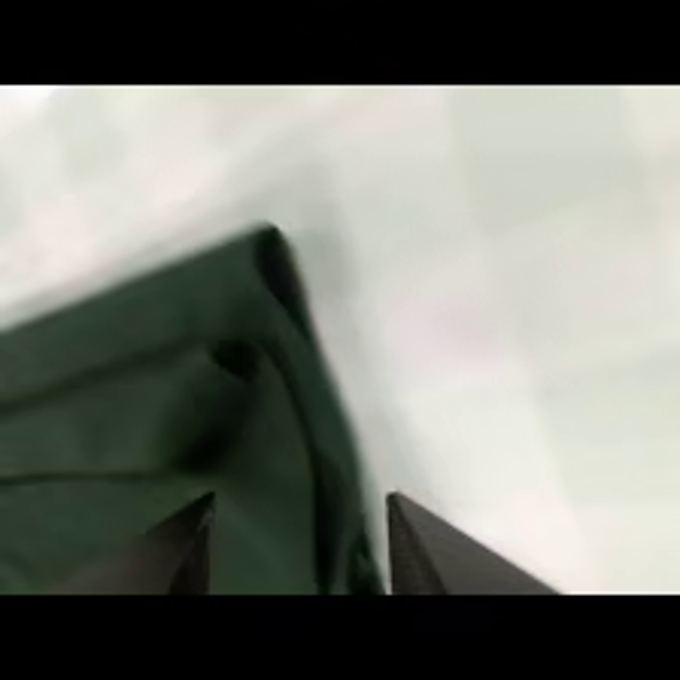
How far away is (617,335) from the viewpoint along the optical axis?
0.579 ft

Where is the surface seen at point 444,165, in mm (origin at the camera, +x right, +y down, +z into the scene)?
(41, -58, 190)

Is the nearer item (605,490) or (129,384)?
(605,490)

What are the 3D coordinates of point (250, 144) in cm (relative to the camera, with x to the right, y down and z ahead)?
(-1.5, -7.7, 23.0)

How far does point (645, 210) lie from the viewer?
0.537 ft

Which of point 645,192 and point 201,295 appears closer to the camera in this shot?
point 645,192

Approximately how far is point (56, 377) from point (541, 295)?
0.212 meters

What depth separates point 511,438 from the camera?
0.205 metres

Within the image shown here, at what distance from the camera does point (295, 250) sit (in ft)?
0.761

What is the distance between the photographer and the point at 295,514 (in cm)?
25.7

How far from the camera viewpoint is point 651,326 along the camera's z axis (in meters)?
0.171

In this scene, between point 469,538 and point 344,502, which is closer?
point 469,538

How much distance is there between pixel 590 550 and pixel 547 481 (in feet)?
0.076

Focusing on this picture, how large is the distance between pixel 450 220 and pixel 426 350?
0.133ft

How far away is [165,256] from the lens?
0.891ft

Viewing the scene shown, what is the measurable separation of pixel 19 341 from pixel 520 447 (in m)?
0.228

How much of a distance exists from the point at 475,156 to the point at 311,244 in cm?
6.2

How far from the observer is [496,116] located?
178 millimetres

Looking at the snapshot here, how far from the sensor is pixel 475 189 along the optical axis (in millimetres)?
187

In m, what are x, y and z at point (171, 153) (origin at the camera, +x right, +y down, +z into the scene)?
(-0.045, -0.082, 0.254)
